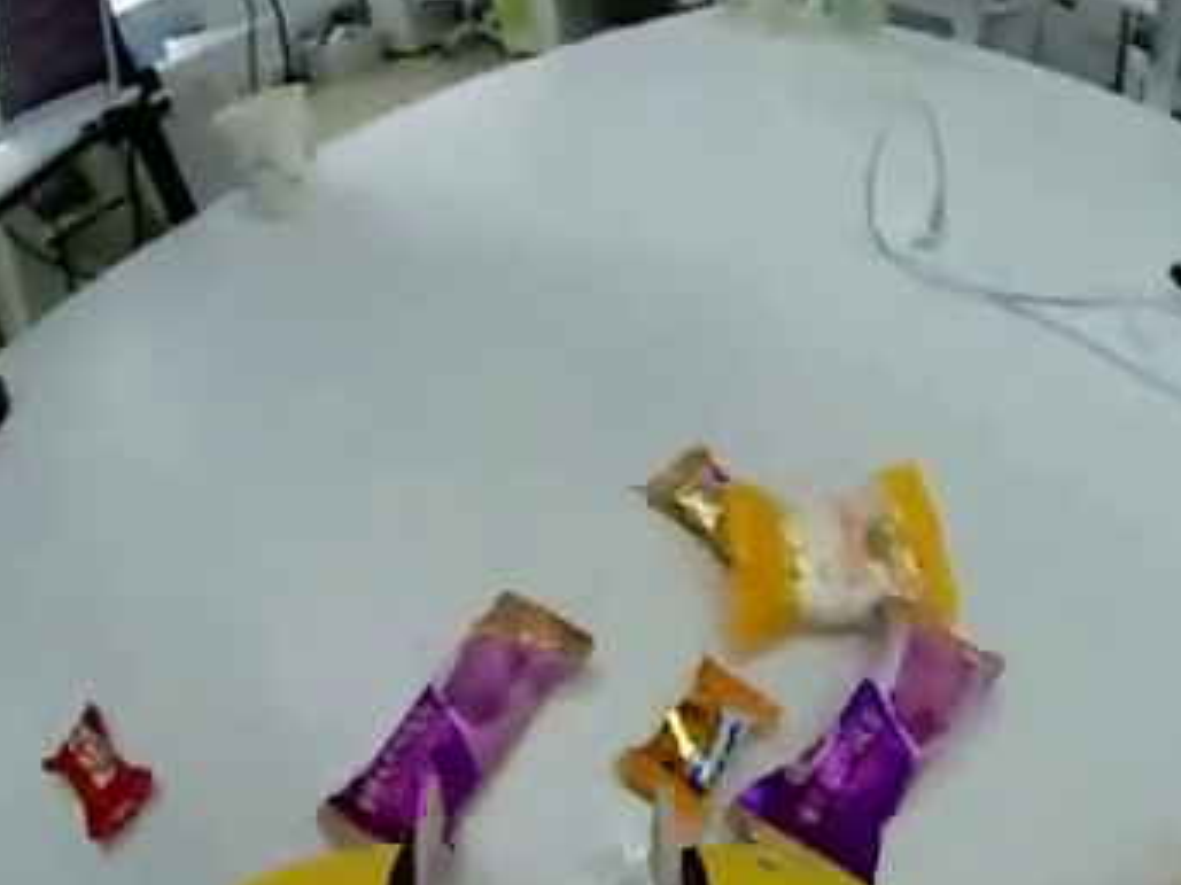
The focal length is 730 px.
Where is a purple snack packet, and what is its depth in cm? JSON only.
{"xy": [525, 649], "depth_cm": 19.8}
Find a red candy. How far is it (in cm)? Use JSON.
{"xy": [111, 786], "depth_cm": 18.9}
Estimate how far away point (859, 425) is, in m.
0.254
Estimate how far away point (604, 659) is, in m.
0.209
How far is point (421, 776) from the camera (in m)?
0.175
